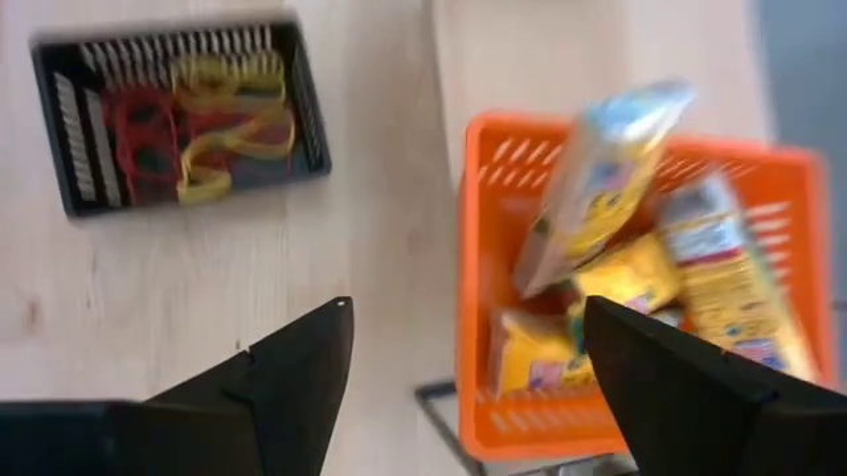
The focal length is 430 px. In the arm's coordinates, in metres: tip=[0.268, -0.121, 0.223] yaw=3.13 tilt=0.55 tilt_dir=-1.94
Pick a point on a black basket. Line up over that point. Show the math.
Black basket: pixel (185, 113)
Going straight down, the gripper lands at: (377, 306)
Gap right in the image ≈ -0.144 m
Gap up in the image ≈ 0.137 m
Image right, in the arm's axes = (cos(yaw), sin(yaw)) = (cos(3.13), sin(3.13)) = (-1.000, 0.012)
Image up, in the arm's axes = (-sin(yaw), cos(yaw)) = (-0.012, -1.000)
Move = gap right × image right + gap up × image up = -0.144 × (-1.000, 0.012) + 0.137 × (-0.012, -1.000) = (0.142, -0.139) m
New position = tip + move = (0.268, -0.121) + (0.142, -0.139) = (0.410, -0.260) m
Distance to move = √(0.142² + (-0.139)²) = 0.199 m
Lined up already (within 0.02 m)? 0.199 ≥ 0.02, so no
